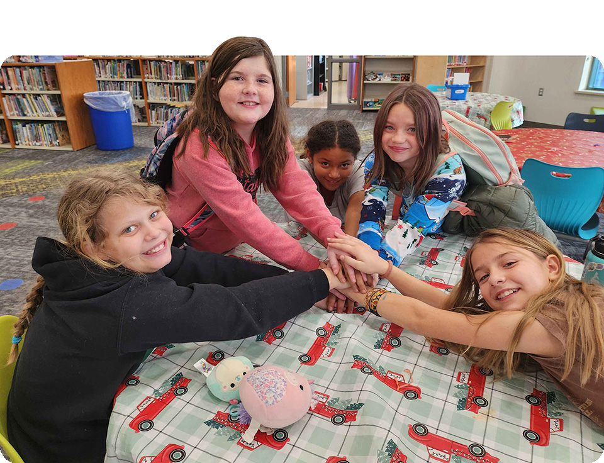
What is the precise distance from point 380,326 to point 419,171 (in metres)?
0.60

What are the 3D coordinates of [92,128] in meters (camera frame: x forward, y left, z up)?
(5.23, 2.54, 1.25)

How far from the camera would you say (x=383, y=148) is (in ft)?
4.84

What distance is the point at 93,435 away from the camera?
36.2 inches

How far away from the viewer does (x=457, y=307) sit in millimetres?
1114

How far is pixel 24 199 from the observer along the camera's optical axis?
340 cm

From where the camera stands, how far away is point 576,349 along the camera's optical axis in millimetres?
852

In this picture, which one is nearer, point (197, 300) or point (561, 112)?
point (197, 300)

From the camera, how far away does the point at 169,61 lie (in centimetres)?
602

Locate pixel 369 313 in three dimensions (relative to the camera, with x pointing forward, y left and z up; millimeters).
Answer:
(1210, -188, -230)

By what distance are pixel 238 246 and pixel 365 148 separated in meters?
3.50

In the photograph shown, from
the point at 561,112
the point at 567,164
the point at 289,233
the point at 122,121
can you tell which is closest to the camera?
the point at 289,233

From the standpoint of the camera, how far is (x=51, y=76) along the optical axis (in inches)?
190

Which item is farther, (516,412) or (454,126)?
(454,126)

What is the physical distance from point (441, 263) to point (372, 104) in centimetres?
638

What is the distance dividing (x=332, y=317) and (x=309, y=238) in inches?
19.6

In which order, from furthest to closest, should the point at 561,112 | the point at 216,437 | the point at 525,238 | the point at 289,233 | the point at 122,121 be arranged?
the point at 561,112 > the point at 122,121 > the point at 289,233 > the point at 525,238 > the point at 216,437

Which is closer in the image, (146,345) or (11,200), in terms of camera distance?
(146,345)

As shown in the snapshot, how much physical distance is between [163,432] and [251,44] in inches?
39.3

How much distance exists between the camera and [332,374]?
0.98 m

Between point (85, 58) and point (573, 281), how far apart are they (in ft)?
21.1

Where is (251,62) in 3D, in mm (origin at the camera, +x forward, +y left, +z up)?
(1223, 142, 479)

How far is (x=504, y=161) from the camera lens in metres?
1.62
